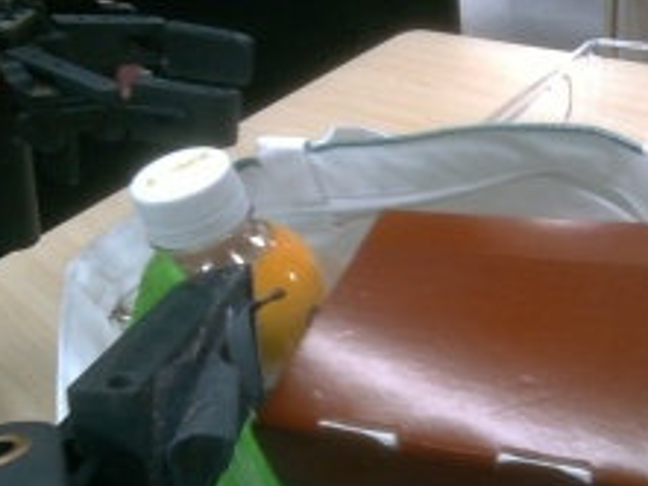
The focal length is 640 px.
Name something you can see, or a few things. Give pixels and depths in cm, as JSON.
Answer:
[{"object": "brown box", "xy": [485, 346], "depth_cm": 8.5}]

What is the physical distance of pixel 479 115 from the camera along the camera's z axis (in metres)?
0.53

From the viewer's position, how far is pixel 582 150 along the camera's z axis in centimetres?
18.8

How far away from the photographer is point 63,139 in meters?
0.24

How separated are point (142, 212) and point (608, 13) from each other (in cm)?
174.6

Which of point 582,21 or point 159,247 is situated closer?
point 159,247

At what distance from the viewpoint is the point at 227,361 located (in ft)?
0.29

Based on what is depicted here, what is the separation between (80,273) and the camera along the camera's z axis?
0.28 metres

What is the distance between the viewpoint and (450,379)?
0.268 feet

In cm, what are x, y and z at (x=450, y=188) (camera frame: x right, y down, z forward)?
(4.8, -2.1, 23.9)

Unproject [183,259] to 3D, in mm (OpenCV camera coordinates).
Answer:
(-39, 5, 190)

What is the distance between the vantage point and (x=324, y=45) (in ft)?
5.23

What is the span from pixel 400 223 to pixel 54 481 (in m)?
0.08

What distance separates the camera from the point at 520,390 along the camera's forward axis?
3.04 inches

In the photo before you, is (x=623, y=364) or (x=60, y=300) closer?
(x=623, y=364)

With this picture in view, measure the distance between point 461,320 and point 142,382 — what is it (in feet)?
0.14

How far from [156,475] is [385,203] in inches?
7.77

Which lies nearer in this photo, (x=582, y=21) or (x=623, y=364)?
(x=623, y=364)
